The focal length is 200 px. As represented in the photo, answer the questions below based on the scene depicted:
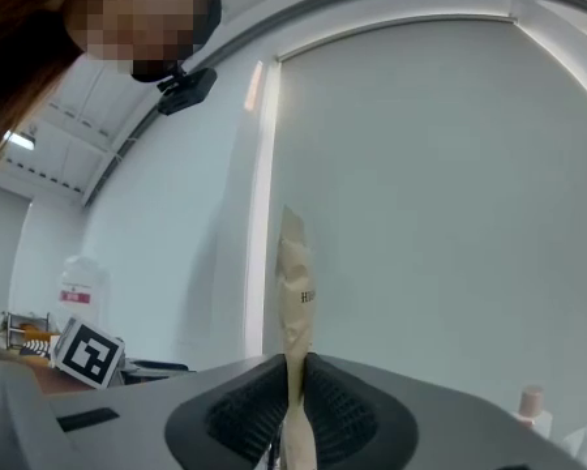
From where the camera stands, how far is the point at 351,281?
0.454 metres

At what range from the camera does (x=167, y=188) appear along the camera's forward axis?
30.48 inches

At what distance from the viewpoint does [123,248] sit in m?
0.887

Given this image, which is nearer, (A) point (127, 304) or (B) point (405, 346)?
(B) point (405, 346)

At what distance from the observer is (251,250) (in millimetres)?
579

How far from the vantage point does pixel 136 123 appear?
1.585m

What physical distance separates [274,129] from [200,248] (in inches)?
24.13

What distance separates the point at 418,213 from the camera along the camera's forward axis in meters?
0.435

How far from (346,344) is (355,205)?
35.3cm

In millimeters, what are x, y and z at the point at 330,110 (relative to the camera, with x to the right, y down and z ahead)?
(143, -491, 712)

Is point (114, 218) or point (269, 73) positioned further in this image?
point (114, 218)

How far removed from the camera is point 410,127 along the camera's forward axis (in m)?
0.527

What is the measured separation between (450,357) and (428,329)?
0.077 m

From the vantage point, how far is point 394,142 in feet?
1.750

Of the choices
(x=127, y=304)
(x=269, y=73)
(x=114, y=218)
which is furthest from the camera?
(x=114, y=218)

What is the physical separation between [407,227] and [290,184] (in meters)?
0.391

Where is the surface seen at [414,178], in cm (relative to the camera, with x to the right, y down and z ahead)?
(31.6, -15.5, 47.0)

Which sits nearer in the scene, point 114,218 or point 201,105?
point 201,105

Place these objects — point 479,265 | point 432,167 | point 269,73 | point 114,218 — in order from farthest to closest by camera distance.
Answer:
1. point 114,218
2. point 269,73
3. point 432,167
4. point 479,265

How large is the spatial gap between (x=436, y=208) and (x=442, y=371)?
0.368 meters

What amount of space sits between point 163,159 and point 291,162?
766 millimetres

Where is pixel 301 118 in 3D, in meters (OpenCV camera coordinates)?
(0.034, -0.487, 0.770)

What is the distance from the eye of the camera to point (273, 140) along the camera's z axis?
0.799 m
